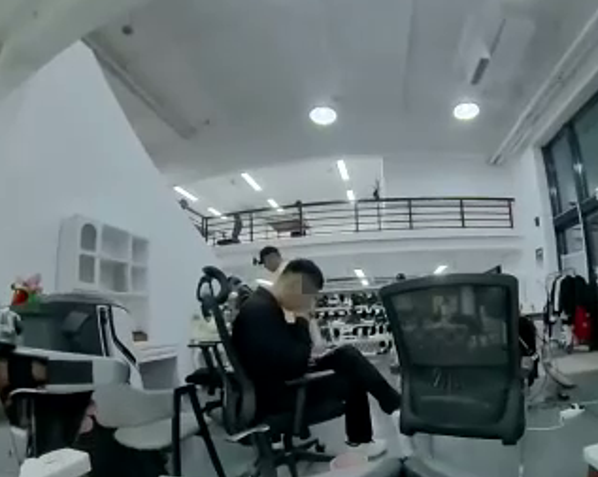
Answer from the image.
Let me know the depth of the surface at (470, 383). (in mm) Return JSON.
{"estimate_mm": 777}
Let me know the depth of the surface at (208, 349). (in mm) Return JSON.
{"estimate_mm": 2493}
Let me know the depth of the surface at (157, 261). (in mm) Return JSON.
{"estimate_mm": 3632}
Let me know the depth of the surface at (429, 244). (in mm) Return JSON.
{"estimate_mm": 5951}
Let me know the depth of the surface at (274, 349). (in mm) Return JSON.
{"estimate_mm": 1185}
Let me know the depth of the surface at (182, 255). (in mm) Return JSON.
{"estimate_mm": 4237}
